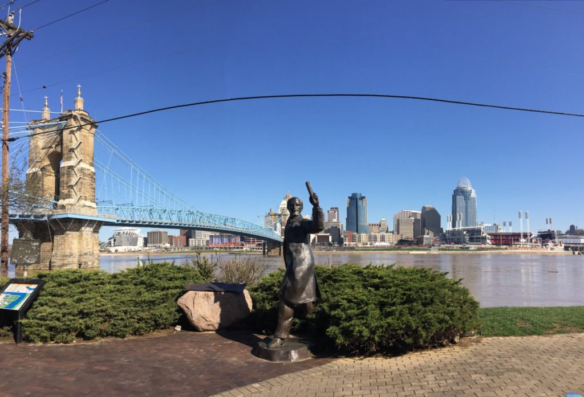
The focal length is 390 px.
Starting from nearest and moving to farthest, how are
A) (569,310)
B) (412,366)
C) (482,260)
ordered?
(412,366) < (569,310) < (482,260)

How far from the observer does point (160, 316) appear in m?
6.88

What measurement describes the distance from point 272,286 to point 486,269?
107ft

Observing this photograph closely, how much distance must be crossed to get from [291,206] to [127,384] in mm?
3185

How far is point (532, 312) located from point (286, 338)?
19.0 feet

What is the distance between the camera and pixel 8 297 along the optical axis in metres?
6.75

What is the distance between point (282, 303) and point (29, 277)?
4985 millimetres

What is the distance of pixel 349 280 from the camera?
20.9 ft

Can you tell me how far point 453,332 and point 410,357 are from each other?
93cm

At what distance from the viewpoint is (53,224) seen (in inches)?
1291

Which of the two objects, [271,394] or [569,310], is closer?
[271,394]

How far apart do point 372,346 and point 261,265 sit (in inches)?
302

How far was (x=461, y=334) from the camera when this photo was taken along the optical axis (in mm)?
6082

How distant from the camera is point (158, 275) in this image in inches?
311

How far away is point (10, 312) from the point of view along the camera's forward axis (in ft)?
21.5

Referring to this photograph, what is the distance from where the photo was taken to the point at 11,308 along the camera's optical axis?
646 cm

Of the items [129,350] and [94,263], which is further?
[94,263]

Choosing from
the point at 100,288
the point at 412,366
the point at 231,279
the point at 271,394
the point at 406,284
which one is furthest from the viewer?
the point at 231,279

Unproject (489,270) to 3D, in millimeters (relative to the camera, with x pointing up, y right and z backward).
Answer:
(-6212, 17084, -33656)

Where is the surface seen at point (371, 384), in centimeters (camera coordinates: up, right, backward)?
(-205, 87, -427)

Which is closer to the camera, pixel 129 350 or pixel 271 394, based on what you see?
pixel 271 394

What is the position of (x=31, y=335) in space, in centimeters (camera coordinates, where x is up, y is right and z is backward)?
(-219, -418, -623)

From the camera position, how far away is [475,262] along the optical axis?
50656 millimetres
